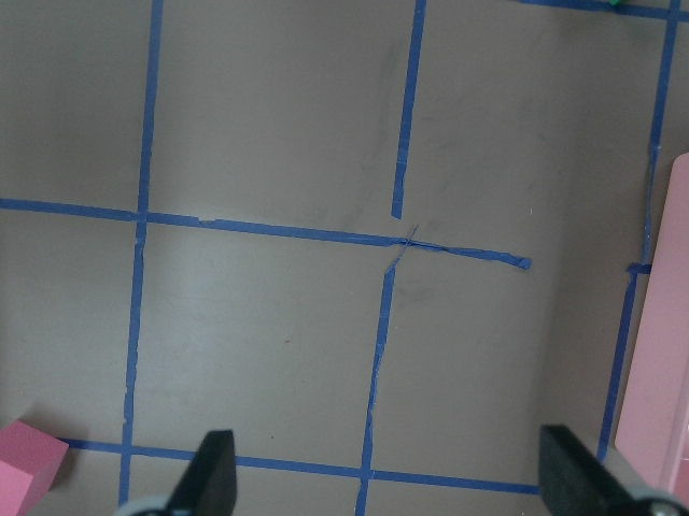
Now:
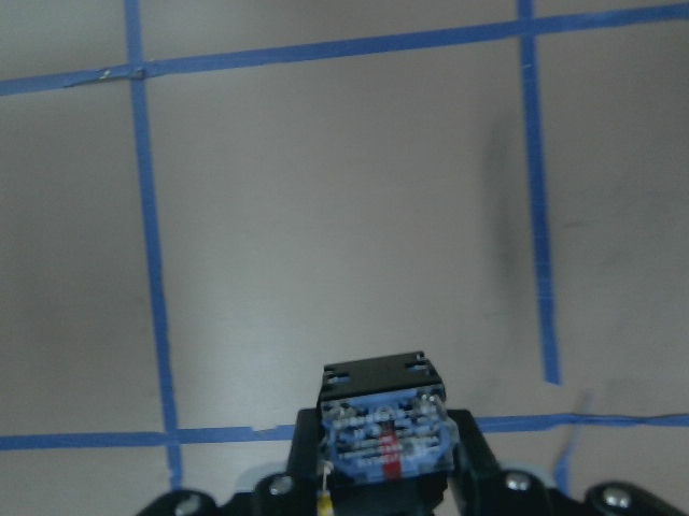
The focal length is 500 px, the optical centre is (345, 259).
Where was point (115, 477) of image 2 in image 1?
[102, 238]
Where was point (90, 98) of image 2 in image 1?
out of view
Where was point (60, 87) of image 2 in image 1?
out of view
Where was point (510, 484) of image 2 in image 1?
on the gripper
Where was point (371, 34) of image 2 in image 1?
out of view
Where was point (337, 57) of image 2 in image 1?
out of view
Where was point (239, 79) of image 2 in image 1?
out of view
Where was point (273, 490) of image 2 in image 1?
on the gripper
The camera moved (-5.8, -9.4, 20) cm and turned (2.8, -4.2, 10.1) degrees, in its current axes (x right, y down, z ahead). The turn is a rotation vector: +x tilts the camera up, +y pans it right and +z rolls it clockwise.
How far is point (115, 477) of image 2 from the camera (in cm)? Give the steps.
In image 1: (102, 238)
Lens distortion: small
With the camera's turn undone = (102, 238) rotated by (-2.8, 4.2, -10.1) degrees = (148, 301)
Parallax in y = 301 - 477 = -176 px
Pixels from centre = 301 - 259 = 42 px
Depth = (focal length * move down - pixels from centre * move ahead) / parallax = (500 * (-9.4) - 42 * 20) / (-176) = (-4700 - 840) / (-176) = -5540 / (-176) = 31.5 cm
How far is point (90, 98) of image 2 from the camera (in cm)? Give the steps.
In image 1: out of view, so can't triangulate
Depth by eye ~ 29.6 cm
